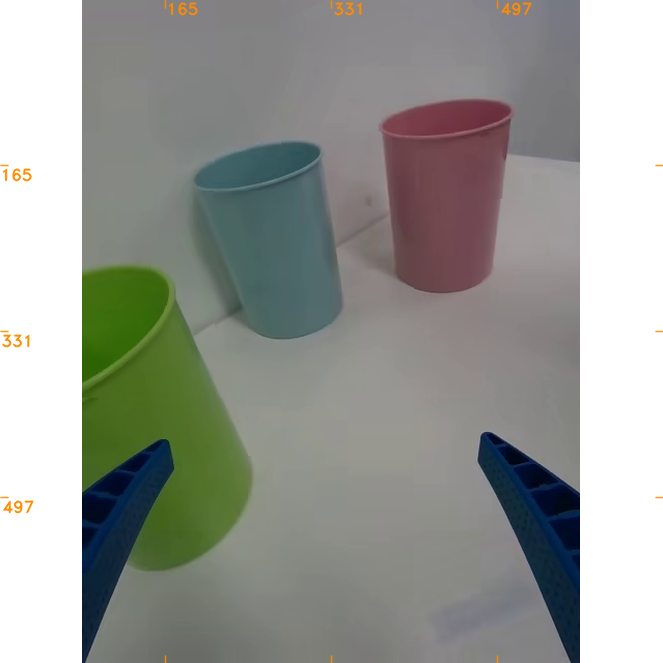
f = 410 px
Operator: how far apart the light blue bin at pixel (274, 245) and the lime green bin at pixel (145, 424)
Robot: Around 28.2 cm
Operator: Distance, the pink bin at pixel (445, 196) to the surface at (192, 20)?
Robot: Around 36.0 cm
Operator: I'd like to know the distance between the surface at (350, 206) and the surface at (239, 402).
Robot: Around 43.0 cm
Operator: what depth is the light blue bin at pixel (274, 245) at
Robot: Around 49.1 cm
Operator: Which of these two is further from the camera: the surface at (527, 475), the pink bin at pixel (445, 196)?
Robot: The pink bin at pixel (445, 196)
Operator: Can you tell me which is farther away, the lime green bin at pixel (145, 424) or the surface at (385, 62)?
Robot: The surface at (385, 62)
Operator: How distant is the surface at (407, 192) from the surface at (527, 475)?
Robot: Around 47.4 cm
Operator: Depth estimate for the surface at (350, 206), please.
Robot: Around 75.2 cm
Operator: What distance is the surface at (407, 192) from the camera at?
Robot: Around 53.5 cm
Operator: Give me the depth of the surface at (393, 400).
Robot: Around 46.9 cm
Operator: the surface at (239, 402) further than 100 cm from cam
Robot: No
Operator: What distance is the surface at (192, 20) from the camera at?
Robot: Around 46.1 cm
